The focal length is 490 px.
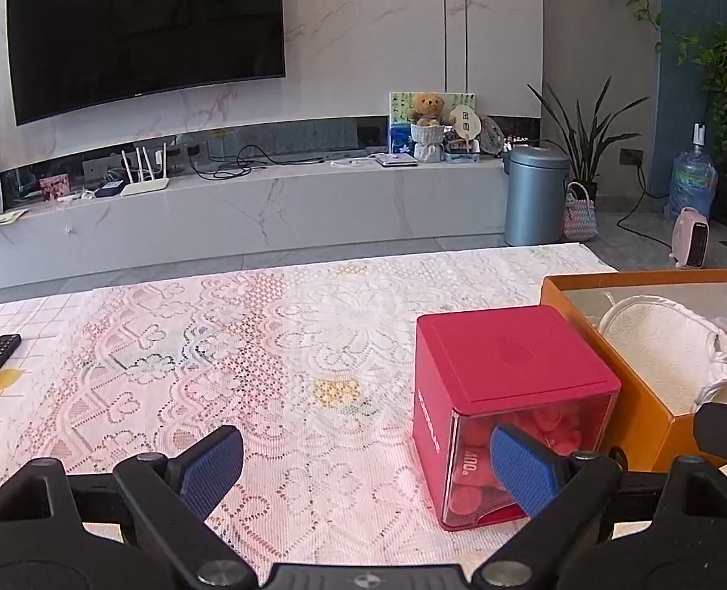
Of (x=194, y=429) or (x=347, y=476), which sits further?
(x=194, y=429)

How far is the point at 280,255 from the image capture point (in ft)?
6.132

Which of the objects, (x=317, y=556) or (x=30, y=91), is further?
(x=30, y=91)

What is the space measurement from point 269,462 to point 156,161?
1.803 meters

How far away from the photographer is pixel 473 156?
6.520 feet

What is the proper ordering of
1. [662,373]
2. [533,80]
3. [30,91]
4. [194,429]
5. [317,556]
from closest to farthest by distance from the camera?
[317,556]
[662,373]
[194,429]
[30,91]
[533,80]

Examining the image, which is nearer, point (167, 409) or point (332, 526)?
point (332, 526)

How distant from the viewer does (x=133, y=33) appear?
5.104 ft

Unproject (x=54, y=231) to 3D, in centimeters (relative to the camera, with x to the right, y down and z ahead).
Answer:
(-126.2, -27.5, 168.0)

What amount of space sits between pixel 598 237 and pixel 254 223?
4.929 ft

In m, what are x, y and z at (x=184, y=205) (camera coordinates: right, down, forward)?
(-0.686, -0.350, 1.758)

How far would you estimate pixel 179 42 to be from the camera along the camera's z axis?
1614 millimetres

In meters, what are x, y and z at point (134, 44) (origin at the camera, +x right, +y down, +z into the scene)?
(-0.903, -1.001, 1.577)

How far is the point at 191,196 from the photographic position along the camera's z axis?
1750mm

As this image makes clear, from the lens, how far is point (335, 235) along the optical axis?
6.295 ft

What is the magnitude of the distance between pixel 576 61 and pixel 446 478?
230.2cm

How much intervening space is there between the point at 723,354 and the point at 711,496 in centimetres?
29.8

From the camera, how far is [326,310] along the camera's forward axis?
2.049ft

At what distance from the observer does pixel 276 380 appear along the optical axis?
1.613 feet

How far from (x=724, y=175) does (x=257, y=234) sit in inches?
100.20

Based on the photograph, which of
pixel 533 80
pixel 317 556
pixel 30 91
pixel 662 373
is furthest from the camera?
pixel 533 80

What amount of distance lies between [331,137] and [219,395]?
1742 millimetres

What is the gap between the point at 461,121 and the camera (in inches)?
77.59
